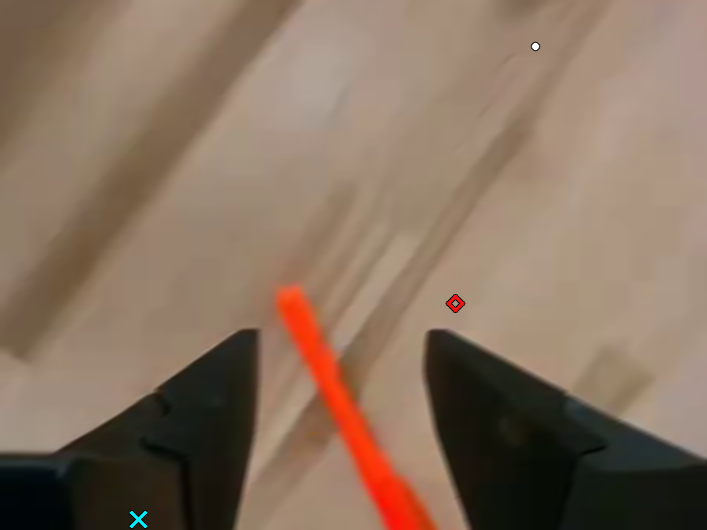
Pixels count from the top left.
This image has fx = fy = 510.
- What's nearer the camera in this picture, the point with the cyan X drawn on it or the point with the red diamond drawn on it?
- the point with the cyan X drawn on it
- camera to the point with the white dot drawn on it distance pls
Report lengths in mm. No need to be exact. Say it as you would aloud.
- two hundred eleven millimetres
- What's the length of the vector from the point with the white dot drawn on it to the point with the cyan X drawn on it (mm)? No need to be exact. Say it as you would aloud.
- two hundred twenty millimetres
